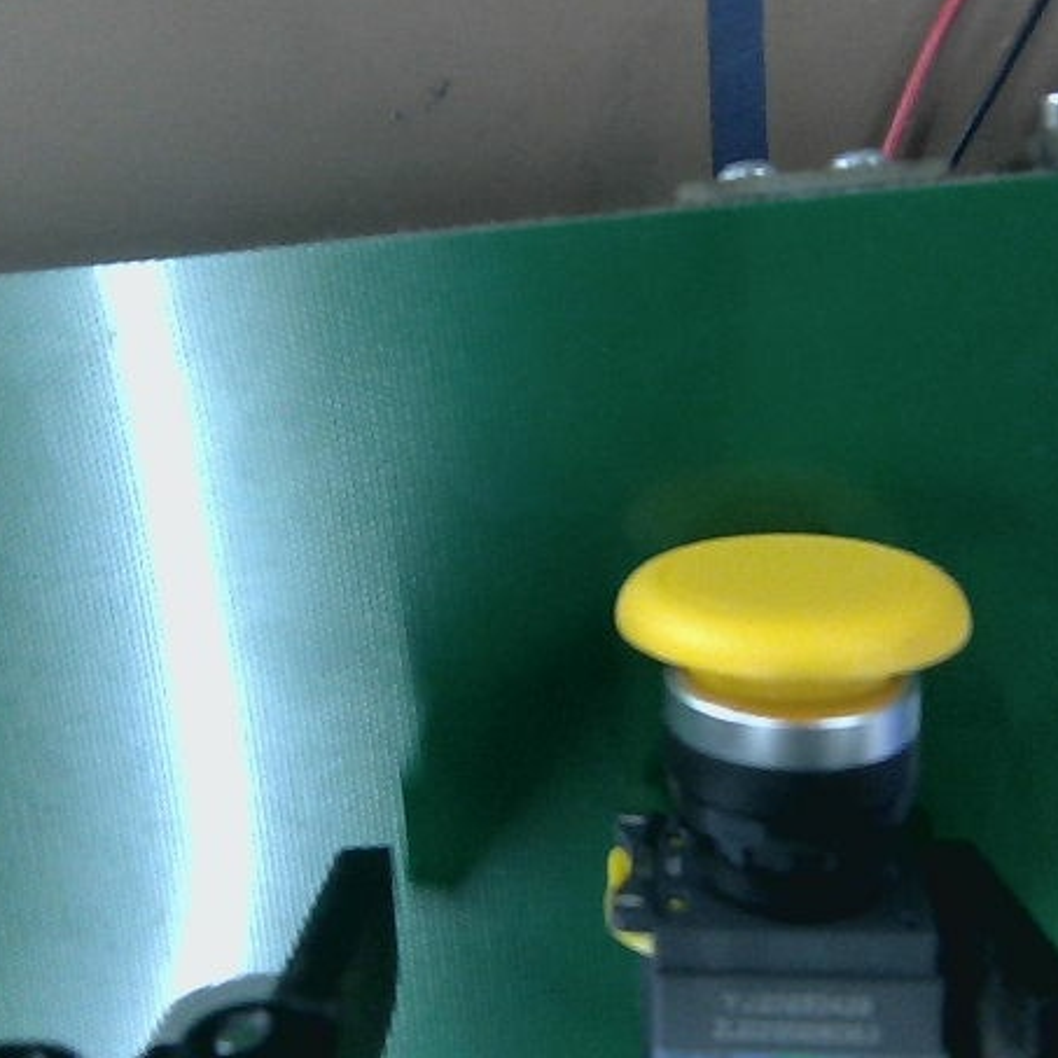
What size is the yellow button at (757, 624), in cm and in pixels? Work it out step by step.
Real size ≈ 4.2 cm
Edge pixels: (617, 624), (970, 624)
Size in the image = 970 - 617 = 353 px
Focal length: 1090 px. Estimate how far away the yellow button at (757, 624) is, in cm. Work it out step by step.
Depth = focal length · real size / size in the image = 1090 · 4.2 / 353 = 13.0 cm
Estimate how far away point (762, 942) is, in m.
0.126
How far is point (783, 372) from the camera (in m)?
0.142
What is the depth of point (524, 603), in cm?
15.1
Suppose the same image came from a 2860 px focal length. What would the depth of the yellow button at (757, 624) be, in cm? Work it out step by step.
Depth = focal length · real size / size in the image = 2860 · 4.2 / 353 = 34.0 cm
